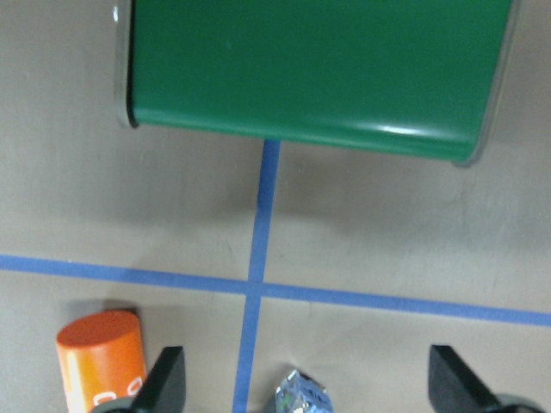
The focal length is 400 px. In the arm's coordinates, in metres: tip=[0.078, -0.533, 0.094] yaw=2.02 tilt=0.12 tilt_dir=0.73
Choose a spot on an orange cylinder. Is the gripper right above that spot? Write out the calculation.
Orange cylinder: pixel (100, 353)
Spot straight below the gripper: (291, 264)
Offset right in the image ≈ -0.107 m
Offset up in the image ≈ -0.034 m
Image right, in the arm's axes = (cos(yaw), sin(yaw)) = (cos(2.02), sin(2.02)) = (-0.434, 0.901)
Image up, in the arm's axes = (-sin(yaw), cos(yaw)) = (-0.901, -0.434)
Move = offset right × image right + offset up × image up = -0.107 × (-0.434, 0.901) + (-0.034) × (-0.901, -0.434) = (0.077, -0.082) m
Goal = tip + move = (0.078, -0.533) + (0.077, -0.082) = (0.155, -0.615) m
Distance to move = √(0.077² + (-0.082)²) = 0.112 m
Lined up (within 0.02 m)? 0.112 ≥ 0.02, so no
